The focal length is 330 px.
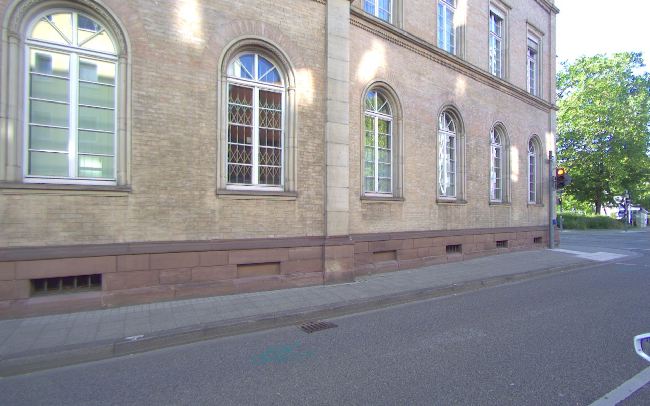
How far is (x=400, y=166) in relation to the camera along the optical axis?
8.76m

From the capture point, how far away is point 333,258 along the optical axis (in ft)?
22.5

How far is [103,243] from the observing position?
201 inches

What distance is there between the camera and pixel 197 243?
5.77 metres

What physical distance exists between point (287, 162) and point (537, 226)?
12047mm

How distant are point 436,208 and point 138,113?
779cm

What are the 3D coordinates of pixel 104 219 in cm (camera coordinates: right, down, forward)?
(-346, 21, 516)

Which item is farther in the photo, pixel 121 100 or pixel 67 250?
pixel 121 100

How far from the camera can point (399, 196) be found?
28.5 feet

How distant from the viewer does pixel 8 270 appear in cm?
452

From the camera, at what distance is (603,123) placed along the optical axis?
2870 cm

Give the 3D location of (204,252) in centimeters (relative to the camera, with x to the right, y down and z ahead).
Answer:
(-213, 79, 579)

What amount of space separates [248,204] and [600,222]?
3641 centimetres

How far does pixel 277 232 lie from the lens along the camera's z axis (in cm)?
647

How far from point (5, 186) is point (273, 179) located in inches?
180

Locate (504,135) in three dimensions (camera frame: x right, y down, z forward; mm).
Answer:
(6571, -2492, 12369)

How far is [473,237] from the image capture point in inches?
424

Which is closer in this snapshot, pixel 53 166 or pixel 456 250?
pixel 53 166

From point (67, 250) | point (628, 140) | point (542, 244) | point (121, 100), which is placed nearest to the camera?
point (67, 250)

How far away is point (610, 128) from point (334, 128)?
32020 millimetres

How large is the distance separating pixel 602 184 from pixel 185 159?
4606 cm

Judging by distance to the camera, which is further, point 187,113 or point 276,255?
point 276,255

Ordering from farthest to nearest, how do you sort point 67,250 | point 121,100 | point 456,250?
1. point 456,250
2. point 121,100
3. point 67,250
